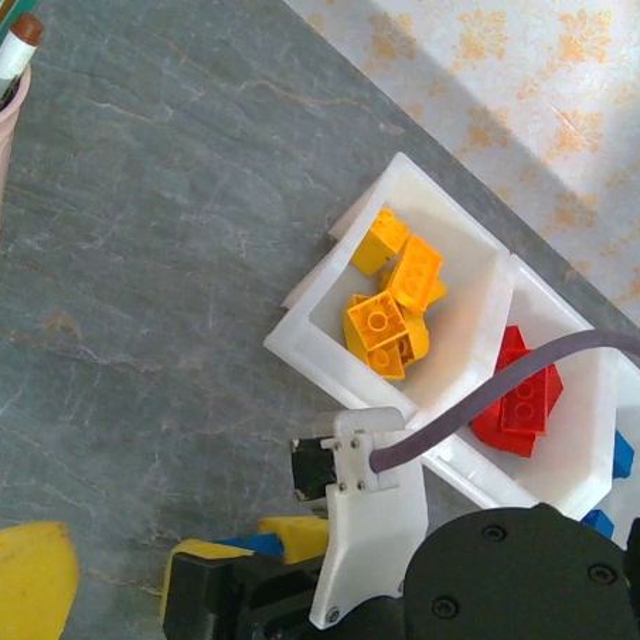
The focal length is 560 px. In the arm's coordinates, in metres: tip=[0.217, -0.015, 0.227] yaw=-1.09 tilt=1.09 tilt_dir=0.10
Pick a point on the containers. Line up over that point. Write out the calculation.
Containers: at (320, 347)
Where the gripper would land: (77, 614)
Error right in the image ≈ 0.101 m
Error up in the image ≈ 0.151 m
Image right, in the arm's axes = (cos(yaw), sin(yaw)) = (cos(-1.09), sin(-1.09)) = (0.462, -0.887)
Image up, in the arm's axes = (-sin(yaw), cos(yaw)) = (0.887, 0.462)
Move = error right × image right + error up × image up = 0.101 × (0.462, -0.887) + 0.151 × (0.887, 0.462) = (0.181, -0.020) m
Goal = tip + move = (0.217, -0.015) + (0.181, -0.020) = (0.398, -0.035) m
Length of the move = √(0.181² + (-0.020)²) = 0.182 m
Lined up to begin with (within 0.02 m)? 0.182 ≥ 0.02, so no
